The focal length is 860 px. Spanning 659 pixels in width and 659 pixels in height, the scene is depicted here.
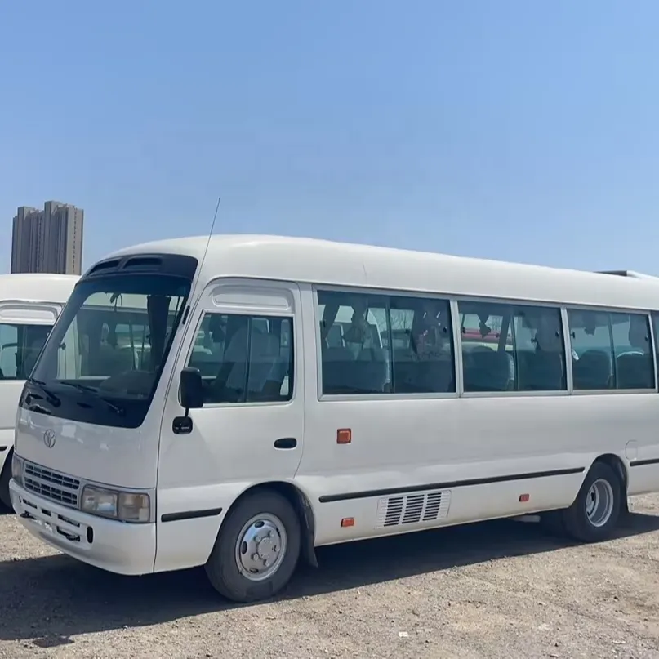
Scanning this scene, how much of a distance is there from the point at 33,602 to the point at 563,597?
411 cm

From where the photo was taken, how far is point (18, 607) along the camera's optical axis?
6117 millimetres

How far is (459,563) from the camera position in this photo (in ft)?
26.2

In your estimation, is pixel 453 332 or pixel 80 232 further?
pixel 80 232

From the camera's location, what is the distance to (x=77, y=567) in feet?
23.9

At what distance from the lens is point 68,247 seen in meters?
24.4

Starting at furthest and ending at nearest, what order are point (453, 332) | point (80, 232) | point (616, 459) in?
point (80, 232) → point (616, 459) → point (453, 332)

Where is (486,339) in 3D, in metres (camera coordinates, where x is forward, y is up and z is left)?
(8.12, -0.09, -1.48)

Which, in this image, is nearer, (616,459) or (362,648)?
(362,648)

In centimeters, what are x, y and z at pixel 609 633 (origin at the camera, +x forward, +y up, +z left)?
(611, -216, -199)

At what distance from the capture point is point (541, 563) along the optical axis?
8078 mm

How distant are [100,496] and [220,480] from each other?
2.73 ft

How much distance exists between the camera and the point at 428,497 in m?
7.43

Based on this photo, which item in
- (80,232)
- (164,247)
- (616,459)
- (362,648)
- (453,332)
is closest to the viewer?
(362,648)

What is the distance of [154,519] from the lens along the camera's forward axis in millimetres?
5773

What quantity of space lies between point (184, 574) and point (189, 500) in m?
1.58

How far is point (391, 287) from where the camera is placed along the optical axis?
7395mm

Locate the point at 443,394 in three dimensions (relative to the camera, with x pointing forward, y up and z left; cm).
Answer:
(766, -57, -102)

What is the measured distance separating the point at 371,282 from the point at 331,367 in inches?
33.7

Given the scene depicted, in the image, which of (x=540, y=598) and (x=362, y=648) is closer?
(x=362, y=648)

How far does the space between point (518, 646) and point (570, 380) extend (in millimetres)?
3694

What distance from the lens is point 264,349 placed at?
21.4 ft

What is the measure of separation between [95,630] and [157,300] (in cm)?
232
